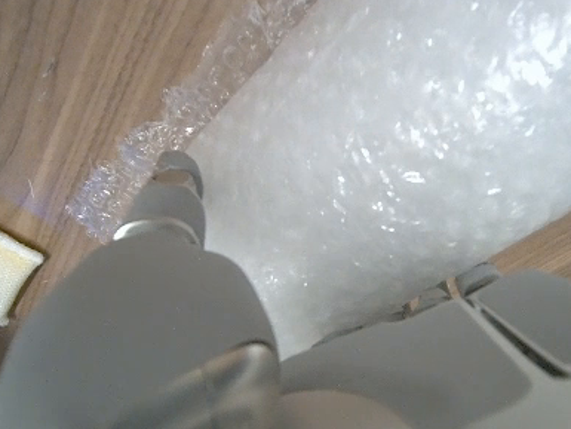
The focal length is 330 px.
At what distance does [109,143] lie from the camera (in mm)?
236

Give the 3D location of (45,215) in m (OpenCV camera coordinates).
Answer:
(-0.179, 0.003, 0.274)

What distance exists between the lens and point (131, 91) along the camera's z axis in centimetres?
21.7

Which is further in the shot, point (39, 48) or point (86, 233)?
point (86, 233)

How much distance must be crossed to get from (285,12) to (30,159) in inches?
7.64

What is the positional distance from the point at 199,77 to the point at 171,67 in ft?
0.053

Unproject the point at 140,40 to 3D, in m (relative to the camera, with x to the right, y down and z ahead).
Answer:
(-0.078, -0.087, 0.201)

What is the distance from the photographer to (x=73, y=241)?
0.287m

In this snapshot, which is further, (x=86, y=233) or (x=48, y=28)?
(x=86, y=233)

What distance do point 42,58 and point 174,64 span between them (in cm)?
7.3

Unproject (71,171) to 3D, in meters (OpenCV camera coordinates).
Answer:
(-0.145, -0.026, 0.251)

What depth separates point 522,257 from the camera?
0.851 ft

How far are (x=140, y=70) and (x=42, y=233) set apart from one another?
159mm

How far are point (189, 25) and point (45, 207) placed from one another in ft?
0.564

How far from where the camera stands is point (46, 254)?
0.297m

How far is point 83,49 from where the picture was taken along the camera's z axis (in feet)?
0.678

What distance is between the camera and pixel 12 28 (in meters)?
0.205

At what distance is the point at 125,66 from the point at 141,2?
3.4 centimetres

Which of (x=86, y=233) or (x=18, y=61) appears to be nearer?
(x=18, y=61)

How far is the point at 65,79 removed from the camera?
0.217 m

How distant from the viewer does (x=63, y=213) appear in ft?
0.893
